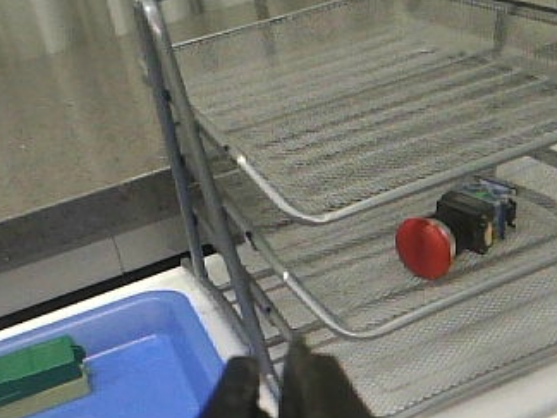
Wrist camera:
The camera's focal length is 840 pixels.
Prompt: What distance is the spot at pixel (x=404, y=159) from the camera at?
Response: Around 19.5 inches.

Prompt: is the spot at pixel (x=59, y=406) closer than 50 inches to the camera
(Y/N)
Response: Y

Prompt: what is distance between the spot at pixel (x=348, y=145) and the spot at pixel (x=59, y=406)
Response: Close to 11.0 inches.

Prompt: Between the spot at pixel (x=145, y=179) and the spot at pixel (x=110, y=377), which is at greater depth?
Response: Farther: the spot at pixel (x=145, y=179)

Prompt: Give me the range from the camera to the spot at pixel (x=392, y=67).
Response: The camera is 25.8 inches from the spot at pixel (x=392, y=67).

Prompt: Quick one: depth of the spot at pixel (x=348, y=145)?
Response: I'd estimate 20.9 inches.

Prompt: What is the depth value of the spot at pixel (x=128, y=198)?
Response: Approximately 28.9 inches.

